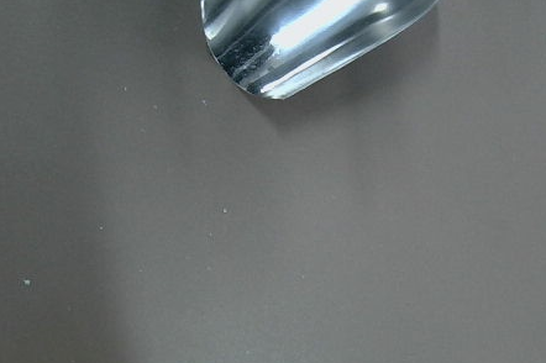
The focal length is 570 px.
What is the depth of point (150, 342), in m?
0.335
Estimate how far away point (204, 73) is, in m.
0.322
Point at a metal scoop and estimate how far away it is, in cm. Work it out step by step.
Position in the image: (320, 14)
Opposite edges: (201, 22), (413, 22)
Apparent span = 413 − 201 = 212 px
Actual span ≈ 11.3 cm
Distance from the camera = focal length × actual span ÷ apparent span = 570 × 11.3 ÷ 212 = 30.4 cm
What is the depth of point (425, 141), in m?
0.344
